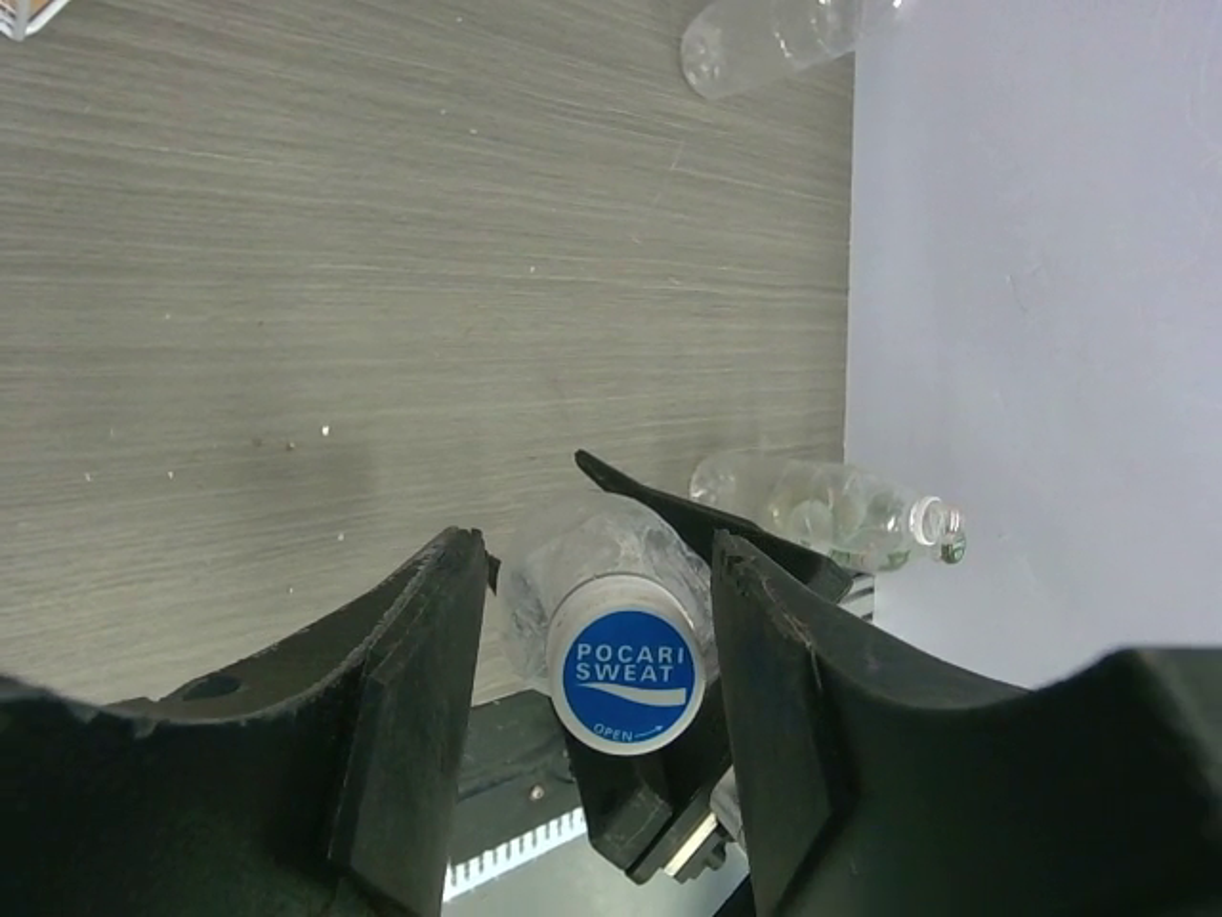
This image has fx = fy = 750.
In pixel coordinates, is x of the blue cap near (625,663) minus x of the bottle near (842,511) positive or negative?
Answer:
negative
If the camera faces along -z, as in OpenGL, which would have the smaller z coordinate, the blue cap near (625,663) or the bottle near (842,511)?
Answer:
the bottle
Would the bottle near (842,511) have to shift right in the image to move horizontally toward the blue cap near (625,663)?
Answer:
no
With only the camera's flash lighting them and equally reflective surfaces, which should I tell someone will look dimmer, the blue cap near (625,663) or the bottle near (842,511)?
Answer:
the bottle
